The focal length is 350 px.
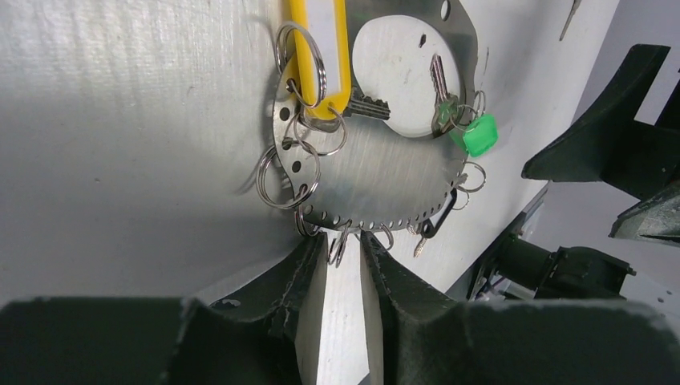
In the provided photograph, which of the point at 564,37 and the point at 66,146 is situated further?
the point at 564,37

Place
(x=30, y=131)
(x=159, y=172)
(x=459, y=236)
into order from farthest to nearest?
(x=459, y=236)
(x=159, y=172)
(x=30, y=131)

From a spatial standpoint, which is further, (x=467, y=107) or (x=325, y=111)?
(x=467, y=107)

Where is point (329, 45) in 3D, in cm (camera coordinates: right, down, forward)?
(-0.5, -4.6, 10.6)

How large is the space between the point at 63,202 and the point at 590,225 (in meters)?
0.859

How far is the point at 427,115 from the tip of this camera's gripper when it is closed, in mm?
88

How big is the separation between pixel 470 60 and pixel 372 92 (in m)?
0.095

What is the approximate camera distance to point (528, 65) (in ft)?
1.037

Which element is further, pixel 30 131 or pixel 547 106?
pixel 547 106

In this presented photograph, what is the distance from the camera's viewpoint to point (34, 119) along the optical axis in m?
0.067

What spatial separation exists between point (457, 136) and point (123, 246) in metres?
0.194

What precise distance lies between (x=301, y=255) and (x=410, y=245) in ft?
0.491

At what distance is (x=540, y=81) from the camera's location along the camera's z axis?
0.367 m

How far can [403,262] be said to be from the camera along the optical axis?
24.8 centimetres

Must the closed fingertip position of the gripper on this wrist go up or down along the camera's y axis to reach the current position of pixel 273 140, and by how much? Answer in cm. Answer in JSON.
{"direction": "up", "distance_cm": 3.6}

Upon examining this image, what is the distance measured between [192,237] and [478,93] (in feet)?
0.715

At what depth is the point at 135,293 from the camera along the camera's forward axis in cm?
9.8

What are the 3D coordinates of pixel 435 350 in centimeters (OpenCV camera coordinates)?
(0.8, 1.4, 3.2)

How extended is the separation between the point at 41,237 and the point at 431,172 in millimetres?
186

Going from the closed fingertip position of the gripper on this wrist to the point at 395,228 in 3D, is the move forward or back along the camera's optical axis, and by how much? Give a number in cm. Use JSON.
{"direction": "forward", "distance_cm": 5.9}

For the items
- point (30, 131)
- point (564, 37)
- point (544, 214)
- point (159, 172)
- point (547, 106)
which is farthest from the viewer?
point (544, 214)

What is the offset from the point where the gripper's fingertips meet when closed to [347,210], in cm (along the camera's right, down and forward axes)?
(0.3, -1.2, 1.0)

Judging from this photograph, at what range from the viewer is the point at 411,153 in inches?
7.40

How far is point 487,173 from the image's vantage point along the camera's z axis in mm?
336

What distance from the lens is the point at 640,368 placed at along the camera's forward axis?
0.099 feet

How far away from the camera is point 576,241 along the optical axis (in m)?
0.740

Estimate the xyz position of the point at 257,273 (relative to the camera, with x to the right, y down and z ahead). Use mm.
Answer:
(-34, 30, 134)
